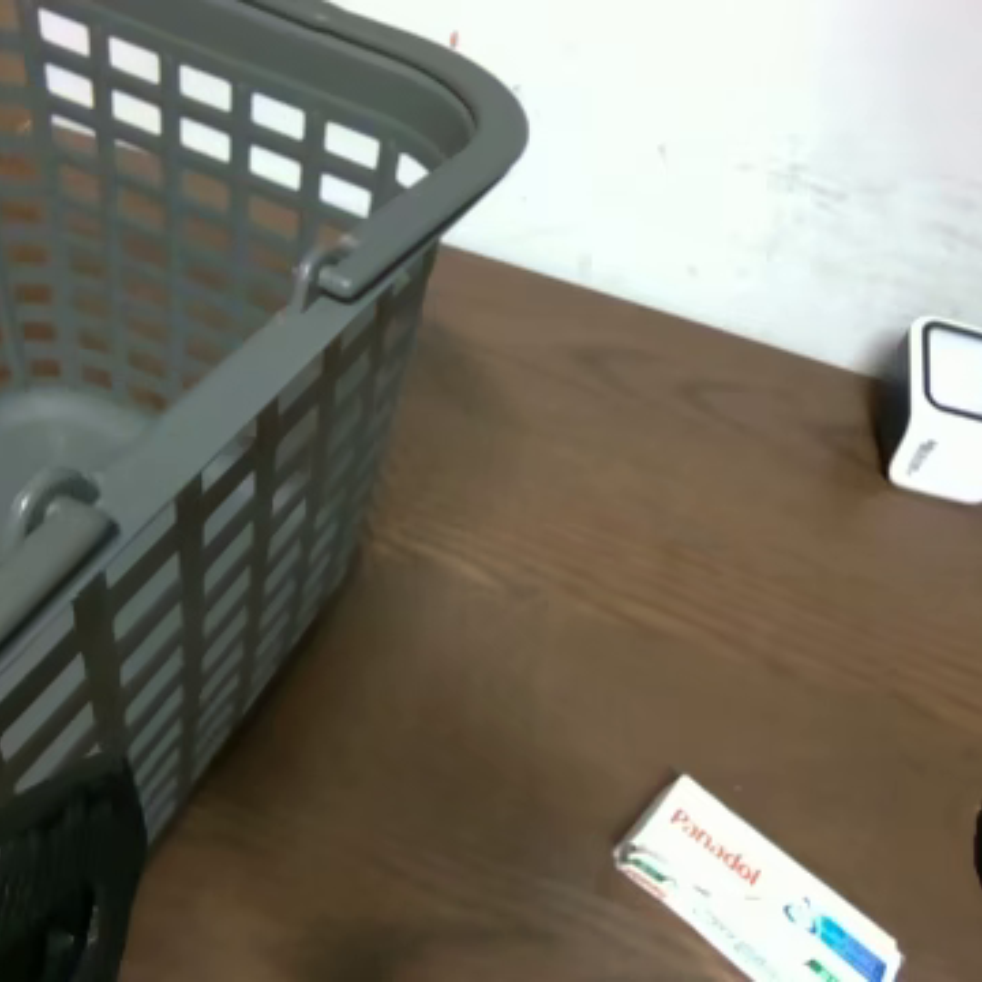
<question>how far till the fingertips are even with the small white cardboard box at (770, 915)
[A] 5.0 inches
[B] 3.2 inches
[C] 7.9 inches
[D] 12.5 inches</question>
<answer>C</answer>
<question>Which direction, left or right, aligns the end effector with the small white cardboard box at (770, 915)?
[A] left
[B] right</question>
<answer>B</answer>
